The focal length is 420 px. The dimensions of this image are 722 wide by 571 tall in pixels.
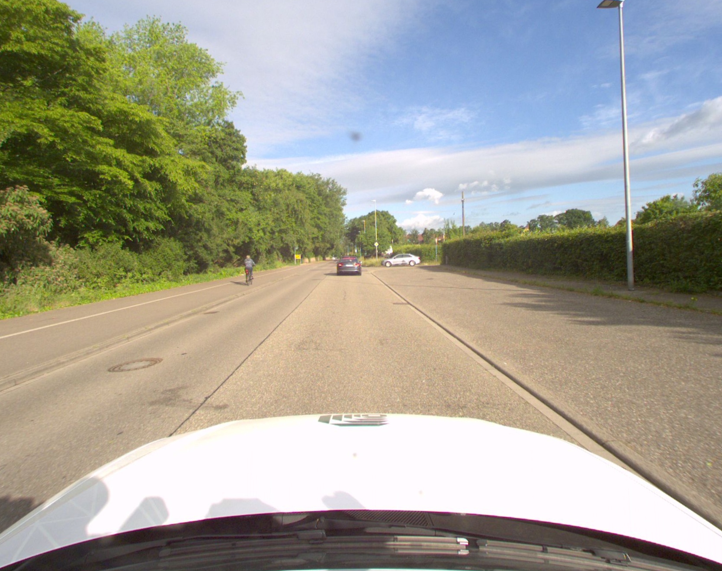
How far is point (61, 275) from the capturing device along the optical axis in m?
14.8

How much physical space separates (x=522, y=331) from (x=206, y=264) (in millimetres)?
25827

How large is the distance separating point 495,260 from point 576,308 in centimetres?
1548

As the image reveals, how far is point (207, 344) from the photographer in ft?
26.1

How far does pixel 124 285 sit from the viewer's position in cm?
1971

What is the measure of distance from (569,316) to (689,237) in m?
4.83

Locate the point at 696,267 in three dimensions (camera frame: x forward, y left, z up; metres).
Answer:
(11.17, -8.64, 0.50)

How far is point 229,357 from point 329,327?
2913 mm

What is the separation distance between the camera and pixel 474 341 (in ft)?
24.7

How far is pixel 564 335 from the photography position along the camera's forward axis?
300 inches

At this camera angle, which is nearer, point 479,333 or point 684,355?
point 684,355

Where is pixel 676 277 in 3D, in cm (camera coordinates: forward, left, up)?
(1179, -859, 24)

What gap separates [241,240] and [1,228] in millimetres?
24150

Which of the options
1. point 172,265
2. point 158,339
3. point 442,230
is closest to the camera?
point 158,339

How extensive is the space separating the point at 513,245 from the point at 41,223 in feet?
68.9

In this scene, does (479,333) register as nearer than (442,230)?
Yes

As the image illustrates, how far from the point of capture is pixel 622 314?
30.4 feet

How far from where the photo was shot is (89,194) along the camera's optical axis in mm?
15710

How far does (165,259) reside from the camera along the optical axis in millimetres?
21619

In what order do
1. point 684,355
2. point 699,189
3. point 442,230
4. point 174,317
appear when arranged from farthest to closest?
point 442,230
point 699,189
point 174,317
point 684,355

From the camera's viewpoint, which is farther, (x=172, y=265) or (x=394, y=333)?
(x=172, y=265)

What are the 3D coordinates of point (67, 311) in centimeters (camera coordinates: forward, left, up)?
(1300, 929, -79)

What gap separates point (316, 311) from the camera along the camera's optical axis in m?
12.0
